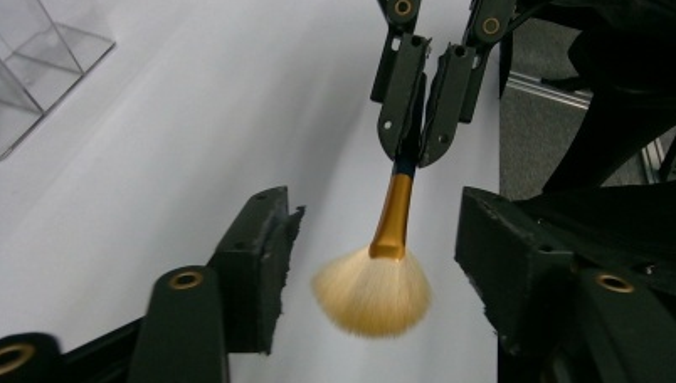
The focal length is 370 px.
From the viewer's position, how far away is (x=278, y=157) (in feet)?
0.843

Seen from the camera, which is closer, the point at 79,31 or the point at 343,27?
the point at 79,31

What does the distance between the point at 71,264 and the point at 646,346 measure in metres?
0.248

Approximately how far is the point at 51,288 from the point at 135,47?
0.629 feet

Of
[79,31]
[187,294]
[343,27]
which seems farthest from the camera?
[343,27]

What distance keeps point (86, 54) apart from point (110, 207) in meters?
0.127

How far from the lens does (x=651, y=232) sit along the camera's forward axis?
30.6cm

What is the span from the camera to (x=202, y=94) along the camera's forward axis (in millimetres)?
276

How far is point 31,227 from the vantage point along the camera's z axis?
0.212m

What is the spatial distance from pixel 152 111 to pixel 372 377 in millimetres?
229

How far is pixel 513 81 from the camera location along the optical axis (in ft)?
4.081

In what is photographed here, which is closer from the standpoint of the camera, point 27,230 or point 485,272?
point 485,272

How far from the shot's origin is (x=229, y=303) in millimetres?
74

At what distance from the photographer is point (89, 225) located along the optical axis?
21.7cm

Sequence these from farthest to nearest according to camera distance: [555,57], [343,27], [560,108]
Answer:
[555,57] > [560,108] > [343,27]

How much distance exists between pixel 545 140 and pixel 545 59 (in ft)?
1.320

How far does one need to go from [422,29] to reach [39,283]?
351 millimetres

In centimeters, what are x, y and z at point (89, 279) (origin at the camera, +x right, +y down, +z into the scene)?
(-13.7, 4.9, 20.2)

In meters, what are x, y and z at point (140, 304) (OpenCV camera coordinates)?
(-0.107, 0.062, 0.199)

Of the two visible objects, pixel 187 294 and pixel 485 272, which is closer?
pixel 187 294

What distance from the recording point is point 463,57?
0.376 feet

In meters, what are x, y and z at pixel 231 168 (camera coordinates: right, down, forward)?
(-0.072, -0.015, 0.247)

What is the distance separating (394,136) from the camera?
118 millimetres
